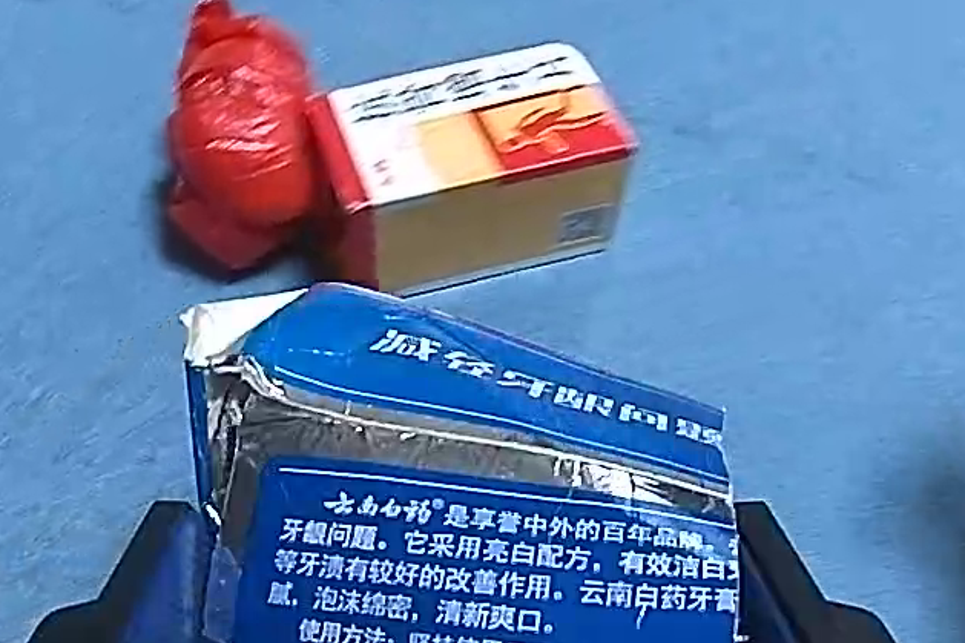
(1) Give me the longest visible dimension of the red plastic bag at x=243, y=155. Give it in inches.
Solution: close to 3.0in
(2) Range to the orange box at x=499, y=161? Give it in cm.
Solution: Roughly 24.7cm from the viewpoint.
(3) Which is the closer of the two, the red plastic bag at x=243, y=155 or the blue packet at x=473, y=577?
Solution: The blue packet.
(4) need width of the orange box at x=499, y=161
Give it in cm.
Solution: Around 8.3cm, I'd say.
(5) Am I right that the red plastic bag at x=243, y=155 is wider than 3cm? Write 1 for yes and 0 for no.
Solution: 1
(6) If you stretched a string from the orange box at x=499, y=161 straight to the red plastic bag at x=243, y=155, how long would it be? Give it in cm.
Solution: That's roughly 7.0cm.
